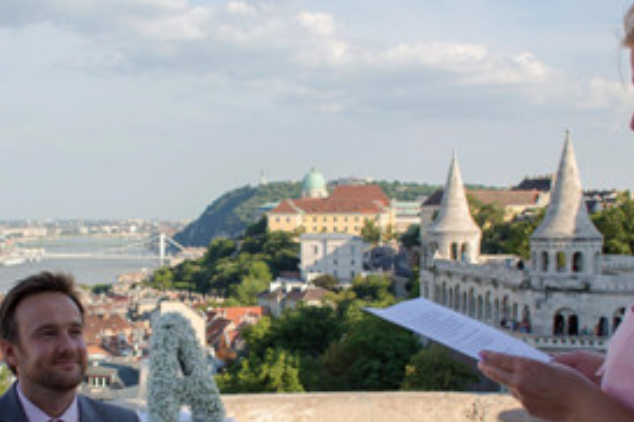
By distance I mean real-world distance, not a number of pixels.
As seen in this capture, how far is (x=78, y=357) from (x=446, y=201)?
49.3 meters

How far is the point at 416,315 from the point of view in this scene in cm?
140

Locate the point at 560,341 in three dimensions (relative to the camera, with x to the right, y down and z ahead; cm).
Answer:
(886, 485, 3598)

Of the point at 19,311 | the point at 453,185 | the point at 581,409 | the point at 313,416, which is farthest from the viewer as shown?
the point at 453,185

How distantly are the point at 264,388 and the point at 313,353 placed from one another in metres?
9.96

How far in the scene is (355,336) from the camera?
36.1 m

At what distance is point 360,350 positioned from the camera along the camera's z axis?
34.8 m

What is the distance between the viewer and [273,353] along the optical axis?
118 feet

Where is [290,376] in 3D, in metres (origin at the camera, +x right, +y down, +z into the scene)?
(-0.88, 5.38, 30.77)

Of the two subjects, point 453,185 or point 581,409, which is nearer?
point 581,409

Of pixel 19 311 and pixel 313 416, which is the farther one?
pixel 313 416

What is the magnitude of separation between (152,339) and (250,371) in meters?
30.6

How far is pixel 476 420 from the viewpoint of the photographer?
10.0 ft

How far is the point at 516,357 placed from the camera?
117 centimetres

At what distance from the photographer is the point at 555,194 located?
37376 mm

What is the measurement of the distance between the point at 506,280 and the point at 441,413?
38.5 m

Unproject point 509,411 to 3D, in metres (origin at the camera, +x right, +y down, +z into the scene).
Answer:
(0.60, 0.63, 3.05)

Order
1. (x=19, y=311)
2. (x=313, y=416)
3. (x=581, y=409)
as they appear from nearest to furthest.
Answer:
(x=581, y=409) < (x=19, y=311) < (x=313, y=416)

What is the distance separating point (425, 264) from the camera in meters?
52.4

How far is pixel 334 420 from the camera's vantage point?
3.04m

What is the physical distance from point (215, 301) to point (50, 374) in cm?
6804

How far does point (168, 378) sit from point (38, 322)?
0.78 m
